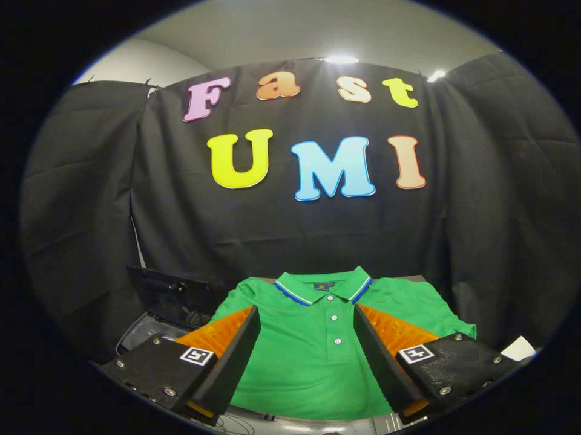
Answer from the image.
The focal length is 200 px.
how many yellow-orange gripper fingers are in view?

two

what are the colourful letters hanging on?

the black curtain

I need to know if the spot at [462, 263] is closer than 1 metre to the camera. Reply YES or NO.

YES

Say the depth of the green polo shirt at pixel [311, 356]. Tell me briefly.

It's roughly 0.15 metres from the lens.

Tell me how far into the scene the spot at [305, 169] sits, measured from the camera. Tell me briefly.

Roughly 0.82 metres from the viewpoint.

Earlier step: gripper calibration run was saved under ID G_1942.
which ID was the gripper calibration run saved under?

It was saved under G_1942.

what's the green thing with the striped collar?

It's a polo shirt.

